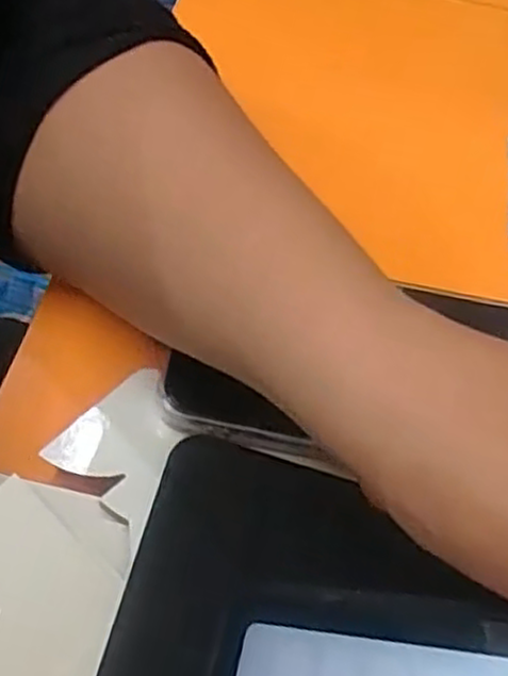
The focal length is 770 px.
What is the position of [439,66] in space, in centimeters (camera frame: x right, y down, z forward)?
(9.1, -13.7, 39.4)

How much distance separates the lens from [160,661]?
0.224 metres

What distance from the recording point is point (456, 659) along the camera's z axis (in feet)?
0.622

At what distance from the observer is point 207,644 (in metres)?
0.224

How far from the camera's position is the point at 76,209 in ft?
0.797

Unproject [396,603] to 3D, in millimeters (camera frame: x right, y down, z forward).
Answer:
(35, 67, 205)

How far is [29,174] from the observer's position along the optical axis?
250mm

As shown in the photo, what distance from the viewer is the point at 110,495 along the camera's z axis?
25.4 cm

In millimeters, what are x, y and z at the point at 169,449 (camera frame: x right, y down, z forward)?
(-30, 38, 265)

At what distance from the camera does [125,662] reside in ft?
0.737

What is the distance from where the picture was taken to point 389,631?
0.202 metres

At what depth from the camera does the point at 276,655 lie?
214 millimetres
